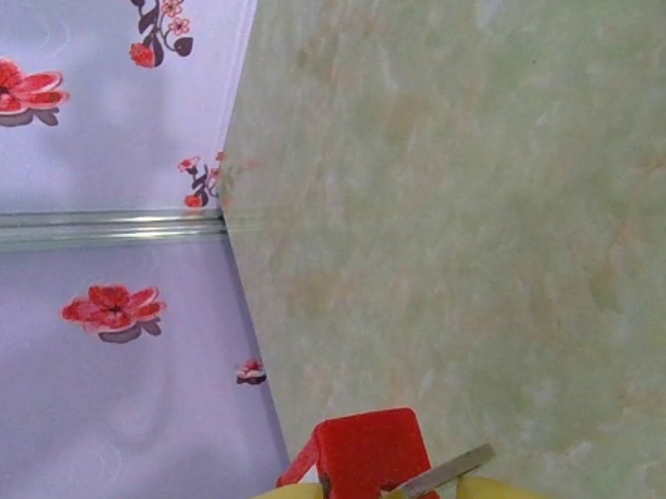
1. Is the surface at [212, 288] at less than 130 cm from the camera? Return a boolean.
True
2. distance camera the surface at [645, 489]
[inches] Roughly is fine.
9 in
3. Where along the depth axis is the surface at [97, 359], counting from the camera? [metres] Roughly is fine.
0.71 m
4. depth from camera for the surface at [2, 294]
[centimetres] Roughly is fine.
72 cm
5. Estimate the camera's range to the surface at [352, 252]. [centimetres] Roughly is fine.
45 cm
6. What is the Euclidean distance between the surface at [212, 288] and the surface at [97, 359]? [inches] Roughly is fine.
7 in
